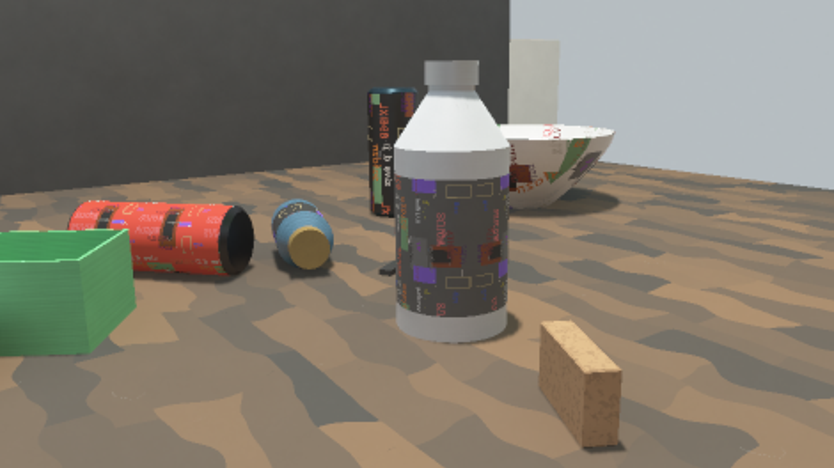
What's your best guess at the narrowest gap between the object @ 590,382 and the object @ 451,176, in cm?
~6 centimeters.
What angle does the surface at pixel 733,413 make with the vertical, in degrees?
~90 deg.
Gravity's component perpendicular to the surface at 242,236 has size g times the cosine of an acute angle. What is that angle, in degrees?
~90 deg.
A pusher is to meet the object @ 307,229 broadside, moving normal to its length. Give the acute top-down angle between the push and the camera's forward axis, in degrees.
~74 deg.
